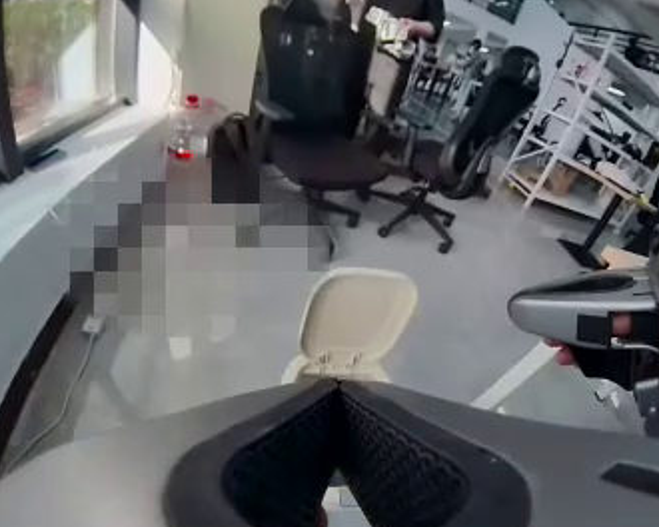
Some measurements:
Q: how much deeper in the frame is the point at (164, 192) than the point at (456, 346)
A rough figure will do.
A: 27cm.
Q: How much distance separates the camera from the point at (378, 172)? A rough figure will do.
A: 126cm.
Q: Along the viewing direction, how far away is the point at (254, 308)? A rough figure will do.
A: 111cm.
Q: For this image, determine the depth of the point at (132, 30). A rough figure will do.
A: 110cm.
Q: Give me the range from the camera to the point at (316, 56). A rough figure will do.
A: 122cm.
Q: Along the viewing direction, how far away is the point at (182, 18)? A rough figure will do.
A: 112cm.
